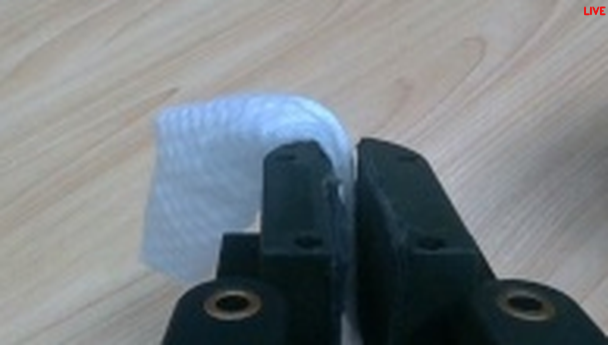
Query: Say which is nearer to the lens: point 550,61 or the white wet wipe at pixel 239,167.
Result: the white wet wipe at pixel 239,167
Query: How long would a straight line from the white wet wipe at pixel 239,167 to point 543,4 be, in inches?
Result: 8.9 in
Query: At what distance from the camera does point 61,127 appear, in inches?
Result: 10.6 in
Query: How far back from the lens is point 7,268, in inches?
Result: 9.0 in
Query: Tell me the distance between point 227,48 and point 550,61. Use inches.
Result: 5.3 in
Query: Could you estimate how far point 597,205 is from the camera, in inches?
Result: 9.3 in
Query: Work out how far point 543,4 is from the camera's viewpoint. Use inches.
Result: 12.0 in
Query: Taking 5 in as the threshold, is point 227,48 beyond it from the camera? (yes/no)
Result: yes
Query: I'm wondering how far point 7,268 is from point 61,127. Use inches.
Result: 2.6 in
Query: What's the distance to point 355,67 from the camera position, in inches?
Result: 11.2 in
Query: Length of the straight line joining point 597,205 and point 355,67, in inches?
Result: 4.2 in
